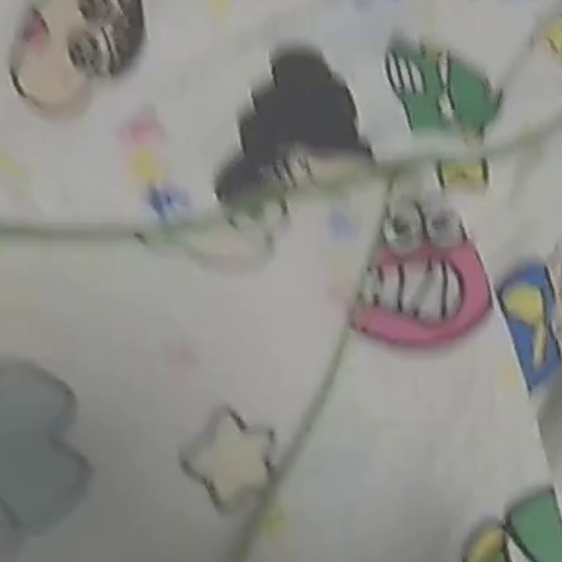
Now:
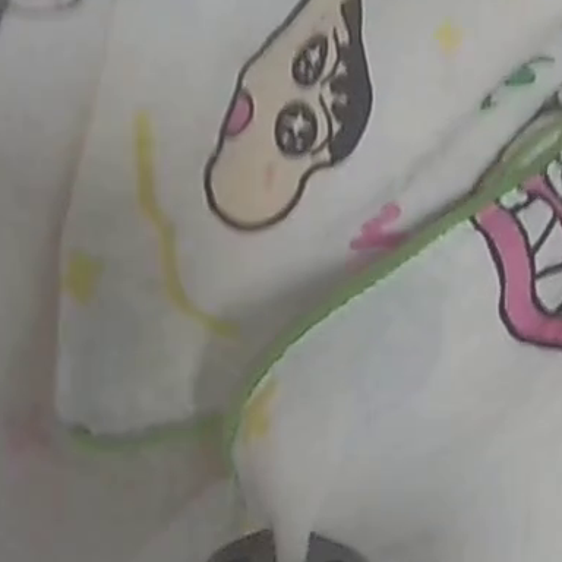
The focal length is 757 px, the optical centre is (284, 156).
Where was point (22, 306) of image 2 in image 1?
out of view
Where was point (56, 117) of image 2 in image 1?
out of view
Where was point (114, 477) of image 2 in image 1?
out of view
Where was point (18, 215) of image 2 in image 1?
out of view
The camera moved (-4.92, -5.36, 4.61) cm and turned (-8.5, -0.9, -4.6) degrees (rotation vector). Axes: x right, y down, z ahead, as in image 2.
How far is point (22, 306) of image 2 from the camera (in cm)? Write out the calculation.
In image 1: out of view, so can't triangulate
Depth: about 10.3 cm
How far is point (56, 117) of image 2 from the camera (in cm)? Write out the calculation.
In image 1: out of view, so can't triangulate
Depth: about 10.5 cm
